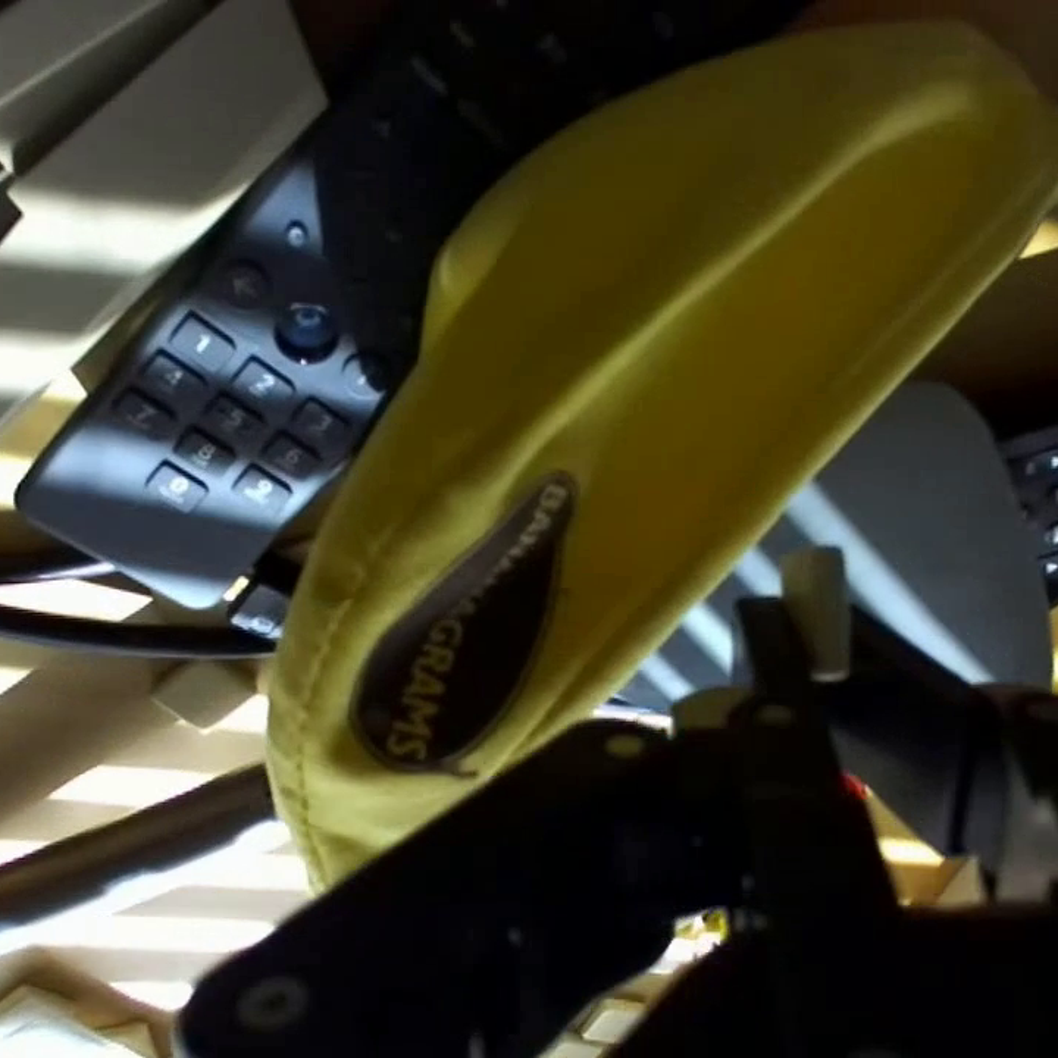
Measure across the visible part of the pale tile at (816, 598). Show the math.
Real span ~ 2.1 cm
Edges: (808, 547), (829, 681)
Apparent span = sqrt((829 - 808)**2 + (681 - 547)**2) = 136 px
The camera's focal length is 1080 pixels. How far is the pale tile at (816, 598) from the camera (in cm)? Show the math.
Distance = focal length * real span / apparent span = 1080 * 2.1 / 136 = 16.7 cm
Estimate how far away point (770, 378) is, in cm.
18.4
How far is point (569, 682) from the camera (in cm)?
17.9
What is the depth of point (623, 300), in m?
0.172
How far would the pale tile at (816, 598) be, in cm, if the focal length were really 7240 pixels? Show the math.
Distance = focal length * real span / apparent span = 7240 * 2.1 / 136 = 111.8 cm
